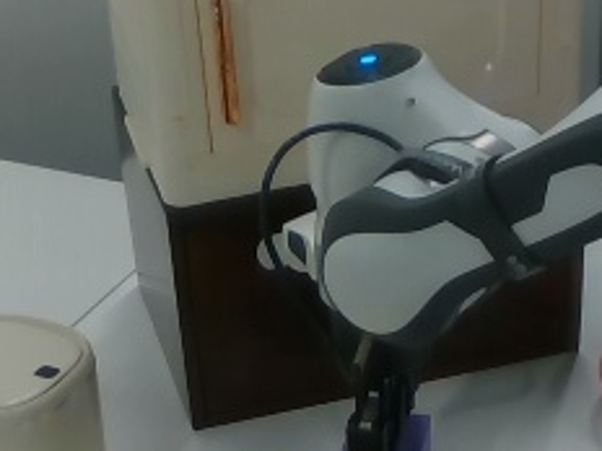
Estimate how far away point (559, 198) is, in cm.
83.3
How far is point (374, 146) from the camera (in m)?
1.005
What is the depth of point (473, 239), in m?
0.876
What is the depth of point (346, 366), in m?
1.127
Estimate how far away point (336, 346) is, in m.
1.129
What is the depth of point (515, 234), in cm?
85.9
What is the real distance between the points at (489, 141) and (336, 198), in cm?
11.3
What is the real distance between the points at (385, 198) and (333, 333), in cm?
21.3
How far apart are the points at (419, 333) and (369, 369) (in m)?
0.181
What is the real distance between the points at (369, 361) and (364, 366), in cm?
0.7
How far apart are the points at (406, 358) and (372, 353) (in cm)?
2.5
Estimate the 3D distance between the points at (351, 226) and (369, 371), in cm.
21.0
